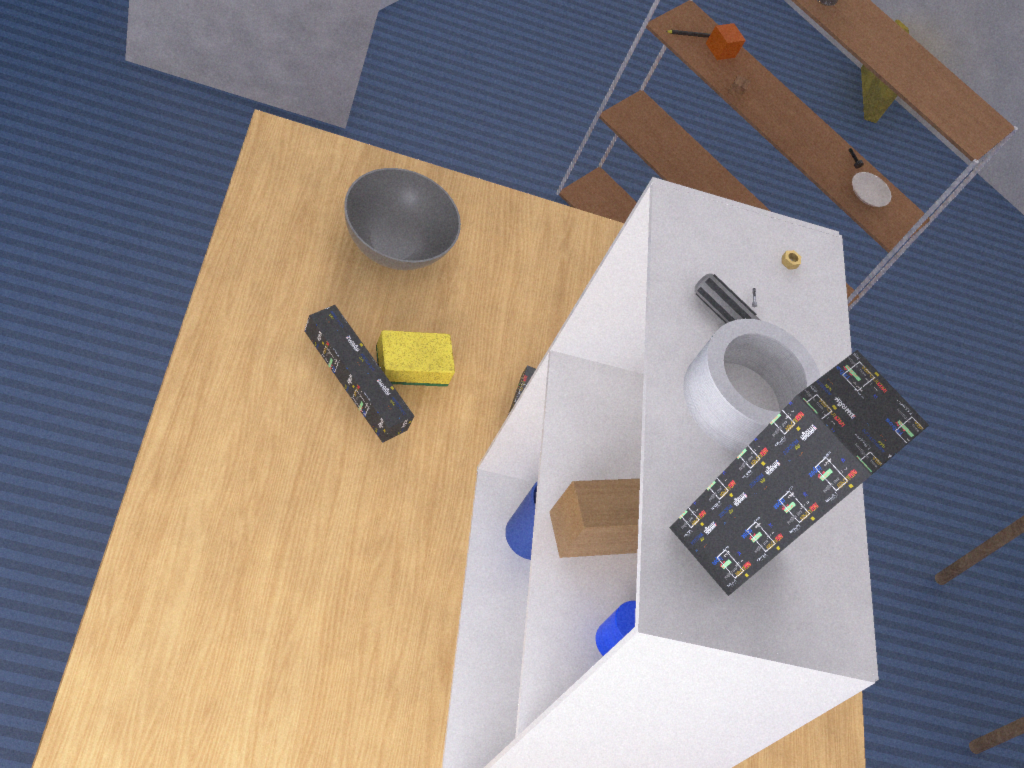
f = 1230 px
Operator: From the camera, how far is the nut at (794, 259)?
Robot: 1.17 meters
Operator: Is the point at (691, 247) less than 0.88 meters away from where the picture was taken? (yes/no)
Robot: no
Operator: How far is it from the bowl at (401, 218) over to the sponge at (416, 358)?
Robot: 0.27 meters
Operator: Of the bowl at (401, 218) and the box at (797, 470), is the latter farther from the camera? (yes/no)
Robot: no
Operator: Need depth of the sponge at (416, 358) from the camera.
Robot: 1.67 meters
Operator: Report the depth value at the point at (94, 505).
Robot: 2.28 meters
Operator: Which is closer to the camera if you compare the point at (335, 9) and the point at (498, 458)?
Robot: the point at (498, 458)
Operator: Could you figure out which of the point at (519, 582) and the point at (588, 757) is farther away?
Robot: the point at (519, 582)
